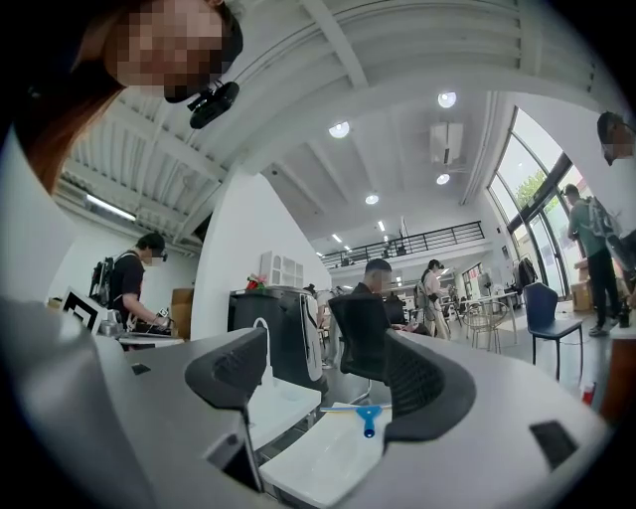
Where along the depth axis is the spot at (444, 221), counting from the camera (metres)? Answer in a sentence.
From where the picture was taken, the spot at (444, 221) is about 5.22 m away.
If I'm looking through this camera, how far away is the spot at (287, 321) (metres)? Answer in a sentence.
From the viewpoint of this photo, the spot at (287, 321) is 1.07 m away.
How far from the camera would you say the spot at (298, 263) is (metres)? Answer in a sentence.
From where the picture was taken, the spot at (298, 263) is about 3.44 m away.
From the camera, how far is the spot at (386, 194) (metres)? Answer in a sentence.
The spot at (386, 194) appears at a camera distance of 6.32 m.
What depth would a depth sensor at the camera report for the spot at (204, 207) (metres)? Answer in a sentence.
The scene depth at the spot at (204, 207) is 2.04 m.
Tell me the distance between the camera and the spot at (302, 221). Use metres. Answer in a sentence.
Seen from the camera, the spot at (302, 221) lies at a depth of 7.95 m.
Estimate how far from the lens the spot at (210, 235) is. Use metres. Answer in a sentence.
The scene depth at the spot at (210, 235) is 1.19 m.
